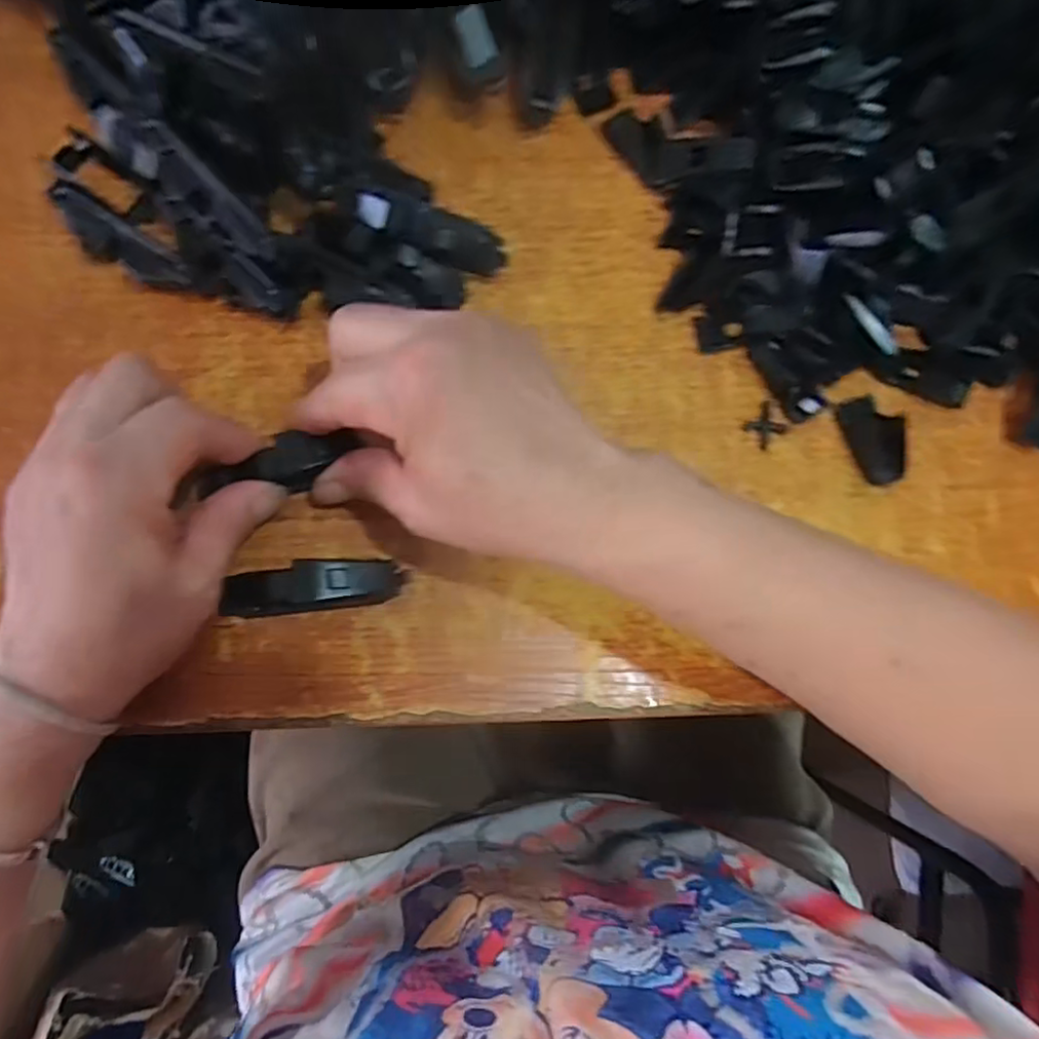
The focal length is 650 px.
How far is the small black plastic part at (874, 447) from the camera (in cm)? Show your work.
Endpoints: (870, 396), (870, 485)
Physical size ~ 4.0 cm
Size in the image = 485 - 396 = 89 px
Depth = focal length * physical size / size in the image = 650 * 4.0 / 89 = 29.2 cm
